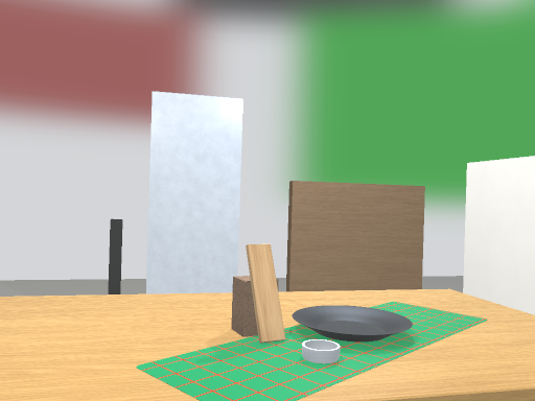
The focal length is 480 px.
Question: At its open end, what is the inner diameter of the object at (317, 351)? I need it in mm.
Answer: 49

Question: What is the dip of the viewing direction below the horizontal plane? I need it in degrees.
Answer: 0

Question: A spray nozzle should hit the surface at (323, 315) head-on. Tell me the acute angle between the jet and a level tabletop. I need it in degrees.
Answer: 66

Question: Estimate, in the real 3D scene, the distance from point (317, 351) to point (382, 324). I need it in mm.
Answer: 249

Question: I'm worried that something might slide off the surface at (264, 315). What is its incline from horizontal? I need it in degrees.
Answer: 67

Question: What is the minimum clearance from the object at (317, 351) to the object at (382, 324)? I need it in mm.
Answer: 32

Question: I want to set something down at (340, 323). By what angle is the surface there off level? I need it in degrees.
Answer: 2

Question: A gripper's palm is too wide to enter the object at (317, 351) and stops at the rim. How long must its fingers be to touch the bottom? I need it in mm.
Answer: 15

